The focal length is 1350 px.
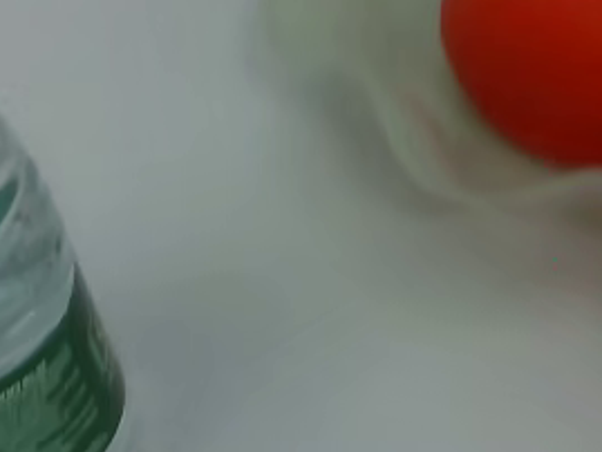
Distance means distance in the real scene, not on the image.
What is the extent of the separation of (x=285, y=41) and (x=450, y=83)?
6.0 cm

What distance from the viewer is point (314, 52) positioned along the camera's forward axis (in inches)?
14.76

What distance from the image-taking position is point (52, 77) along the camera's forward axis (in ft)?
1.454

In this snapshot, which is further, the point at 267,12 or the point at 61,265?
the point at 267,12

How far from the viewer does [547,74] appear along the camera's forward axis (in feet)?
1.187

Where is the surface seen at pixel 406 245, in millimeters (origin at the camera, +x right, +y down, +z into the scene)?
(30, 5, 387)

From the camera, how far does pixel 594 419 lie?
0.347m

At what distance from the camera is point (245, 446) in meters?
0.353

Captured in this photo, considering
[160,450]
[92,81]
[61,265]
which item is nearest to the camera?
[61,265]

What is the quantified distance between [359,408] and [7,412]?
0.104 m

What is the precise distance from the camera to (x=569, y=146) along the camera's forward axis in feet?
1.234

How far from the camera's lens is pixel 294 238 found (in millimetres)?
393

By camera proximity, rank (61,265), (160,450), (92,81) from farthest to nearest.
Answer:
1. (92,81)
2. (160,450)
3. (61,265)

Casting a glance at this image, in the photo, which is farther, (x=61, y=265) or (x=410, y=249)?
(x=410, y=249)

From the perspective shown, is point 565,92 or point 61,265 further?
point 565,92

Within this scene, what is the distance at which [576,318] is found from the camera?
0.366 metres

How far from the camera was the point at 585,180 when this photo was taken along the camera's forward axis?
324 mm

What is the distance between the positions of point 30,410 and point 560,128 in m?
0.166

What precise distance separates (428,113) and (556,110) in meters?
0.043

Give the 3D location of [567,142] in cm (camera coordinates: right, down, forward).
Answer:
(7.3, -2.3, 37.5)

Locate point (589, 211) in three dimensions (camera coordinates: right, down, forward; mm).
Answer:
(82, -4, 387)

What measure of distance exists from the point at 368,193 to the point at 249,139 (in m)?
0.043

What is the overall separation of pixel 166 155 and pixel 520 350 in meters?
0.127
